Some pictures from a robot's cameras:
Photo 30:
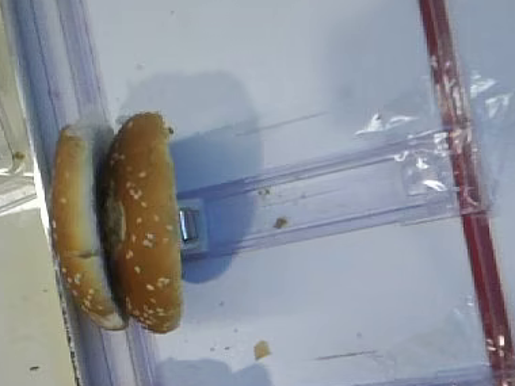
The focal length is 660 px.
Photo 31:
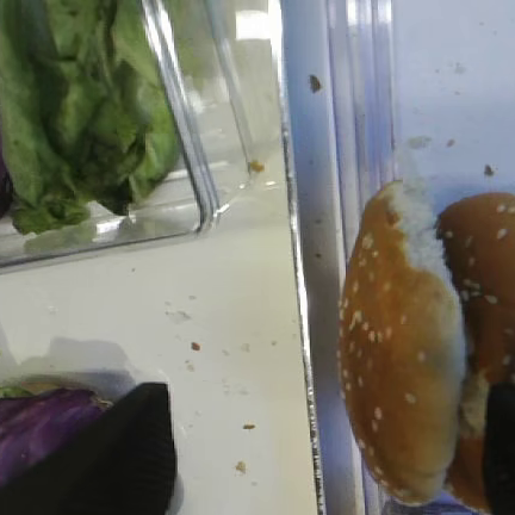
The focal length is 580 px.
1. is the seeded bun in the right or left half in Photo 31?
Right.
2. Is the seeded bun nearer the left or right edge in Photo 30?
Left.
